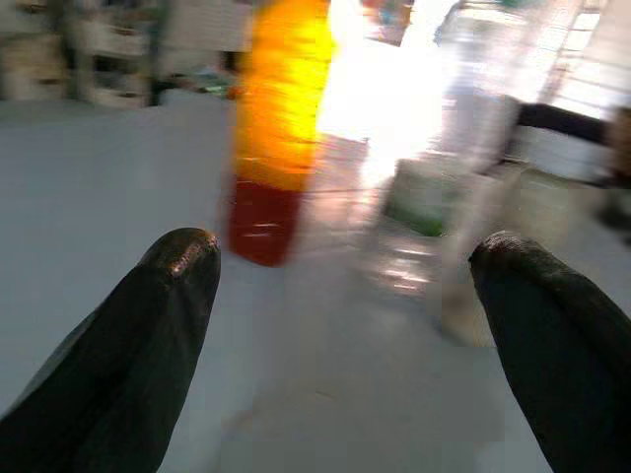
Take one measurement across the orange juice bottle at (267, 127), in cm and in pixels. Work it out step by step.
True size ≈ 4.6 cm
Edge pixels: (237, 123), (316, 136)
Size in pixels = √((316 − 237)² + (136 − 123)²) = 80 px
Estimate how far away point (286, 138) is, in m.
0.22
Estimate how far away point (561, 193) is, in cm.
18.9
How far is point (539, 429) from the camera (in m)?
0.08
